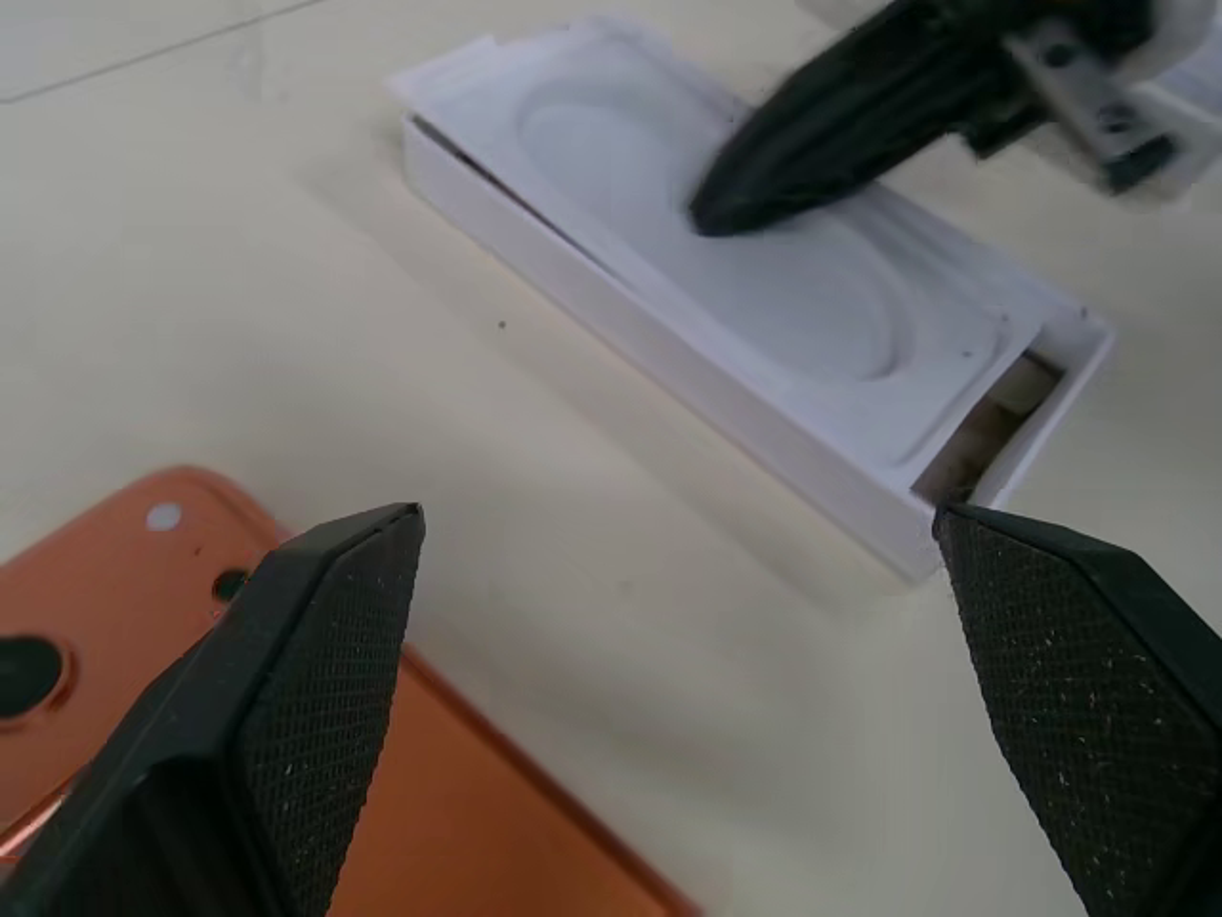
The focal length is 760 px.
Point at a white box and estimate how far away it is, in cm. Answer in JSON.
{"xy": [802, 449], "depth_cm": 17.5}
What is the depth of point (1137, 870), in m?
0.06
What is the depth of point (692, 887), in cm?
13.0
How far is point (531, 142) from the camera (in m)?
0.21
